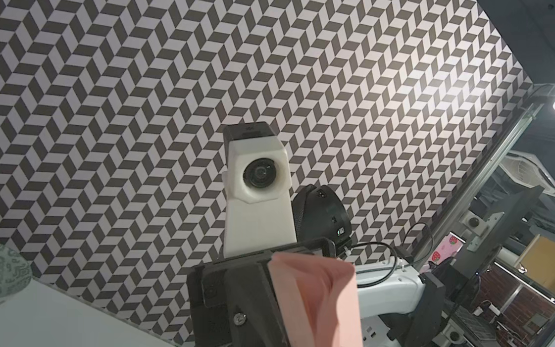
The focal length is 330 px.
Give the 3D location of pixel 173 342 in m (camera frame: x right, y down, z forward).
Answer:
(-0.223, 0.350, 0.759)

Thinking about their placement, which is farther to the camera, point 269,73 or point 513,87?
point 513,87

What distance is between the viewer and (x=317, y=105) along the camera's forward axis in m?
0.694

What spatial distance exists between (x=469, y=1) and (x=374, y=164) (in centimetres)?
39.3

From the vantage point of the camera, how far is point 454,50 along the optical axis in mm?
710

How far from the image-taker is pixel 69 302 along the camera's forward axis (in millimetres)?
633

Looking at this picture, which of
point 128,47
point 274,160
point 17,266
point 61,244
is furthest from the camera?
point 61,244

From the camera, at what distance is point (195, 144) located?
2.234 feet

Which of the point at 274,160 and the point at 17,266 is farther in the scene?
the point at 17,266

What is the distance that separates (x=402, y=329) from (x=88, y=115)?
0.633m

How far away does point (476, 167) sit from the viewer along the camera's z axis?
788 millimetres

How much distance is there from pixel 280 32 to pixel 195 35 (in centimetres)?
15.8

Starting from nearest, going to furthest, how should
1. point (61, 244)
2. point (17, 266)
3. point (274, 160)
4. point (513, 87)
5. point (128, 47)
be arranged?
point (274, 160), point (17, 266), point (128, 47), point (61, 244), point (513, 87)

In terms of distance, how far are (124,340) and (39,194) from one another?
0.293m

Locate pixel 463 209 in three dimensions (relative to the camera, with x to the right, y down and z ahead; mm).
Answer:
(469, 83, 782)

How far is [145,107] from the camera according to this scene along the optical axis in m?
0.654

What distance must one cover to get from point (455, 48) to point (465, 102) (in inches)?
4.78

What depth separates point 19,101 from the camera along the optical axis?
62.5cm

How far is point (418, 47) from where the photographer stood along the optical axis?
695 millimetres

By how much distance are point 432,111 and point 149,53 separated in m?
0.600

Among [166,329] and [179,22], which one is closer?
[179,22]

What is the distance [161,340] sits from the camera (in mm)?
693

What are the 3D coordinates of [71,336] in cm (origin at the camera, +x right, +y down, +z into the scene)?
(-32.8, 24.8, 57.9)
